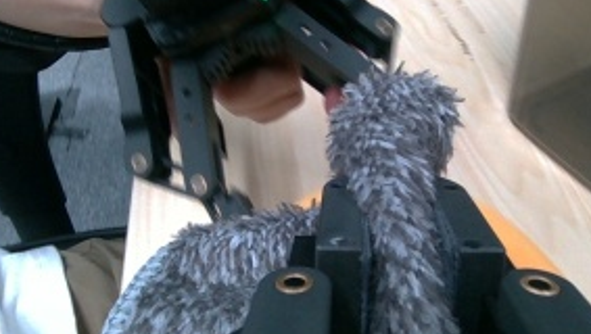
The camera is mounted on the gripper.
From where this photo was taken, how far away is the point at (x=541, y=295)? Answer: 6.4 cm
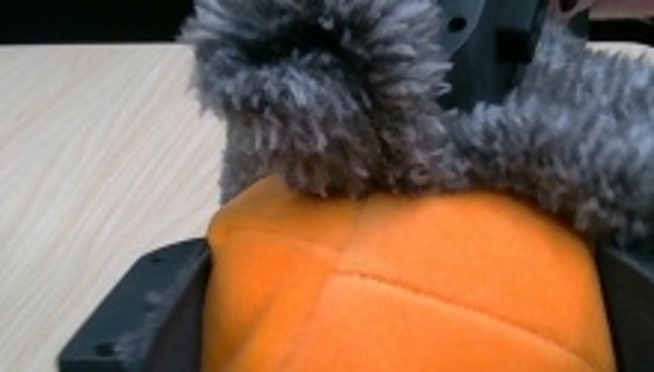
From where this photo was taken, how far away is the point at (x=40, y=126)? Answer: 44.1 cm
